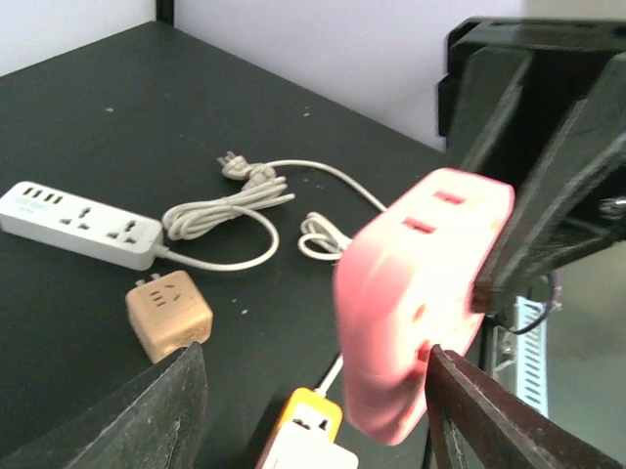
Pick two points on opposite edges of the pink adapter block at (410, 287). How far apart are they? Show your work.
True size ≈ 7.1 cm
Edges: (371, 437), (442, 169)
Size in pixels = √((442 - 371)² + (437 - 169)²) = 277 px
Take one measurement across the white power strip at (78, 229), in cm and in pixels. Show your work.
True size ≈ 5.7 cm
Edges: (72, 251), (87, 200)
Size in pixels = √((87 - 72)² + (251 - 200)²) = 53 px
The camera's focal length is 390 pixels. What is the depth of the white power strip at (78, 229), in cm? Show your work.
Distance from the camera = focal length · true size / size in pixels = 390 · 5.7 / 53 = 41.9 cm
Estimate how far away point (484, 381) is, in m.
0.07
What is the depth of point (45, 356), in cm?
33.6
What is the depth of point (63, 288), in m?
0.38
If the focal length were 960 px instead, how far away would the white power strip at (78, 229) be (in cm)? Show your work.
Distance from the camera = focal length · true size / size in pixels = 960 · 5.7 / 53 = 103.2 cm
